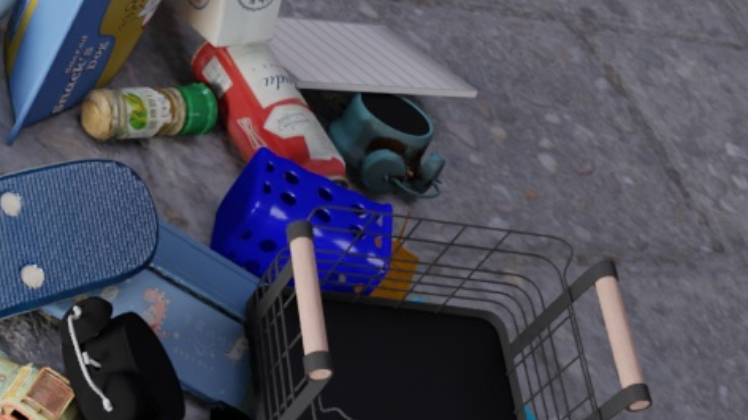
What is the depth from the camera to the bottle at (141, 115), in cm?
114.2
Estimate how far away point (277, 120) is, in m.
1.152
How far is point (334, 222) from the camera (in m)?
1.061
